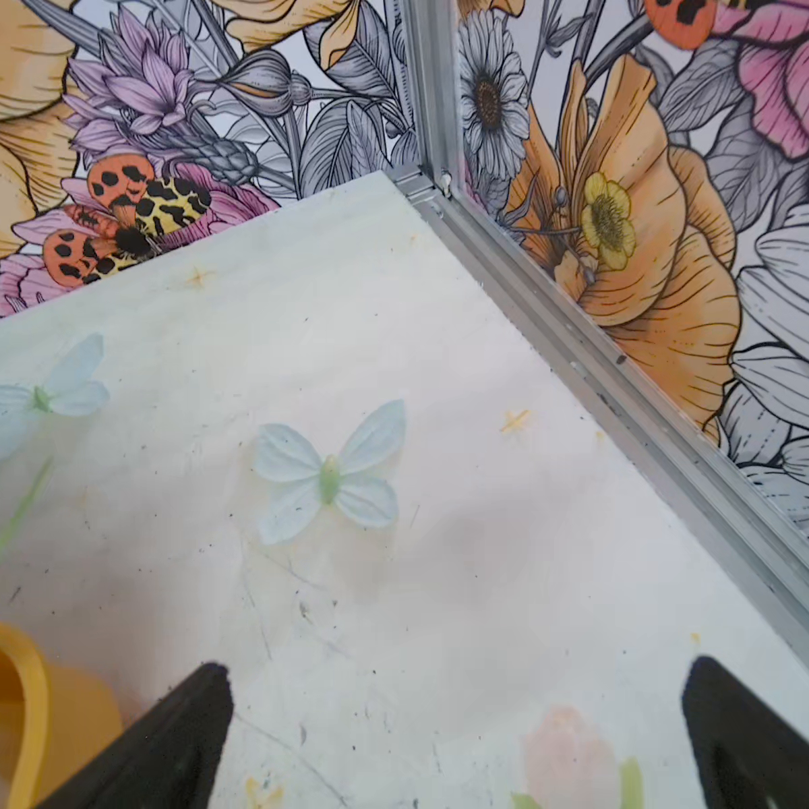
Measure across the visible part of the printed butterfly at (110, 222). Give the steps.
Physical span: about 13.5 cm
Endpoints: (51, 275), (161, 178)
Apparent span = sqrt((161 - 51)^2 + (275 - 178)^2) = 147 px
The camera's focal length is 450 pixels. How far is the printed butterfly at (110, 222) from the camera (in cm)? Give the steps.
Depth = focal length * physical span / apparent span = 450 * 13.5 / 147 = 41.3 cm
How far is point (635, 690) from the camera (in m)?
0.216
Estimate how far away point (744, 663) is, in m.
0.219
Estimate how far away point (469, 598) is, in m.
0.244
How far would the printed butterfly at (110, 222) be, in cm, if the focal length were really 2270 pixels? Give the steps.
Depth = focal length * physical span / apparent span = 2270 * 13.5 / 147 = 208.5 cm
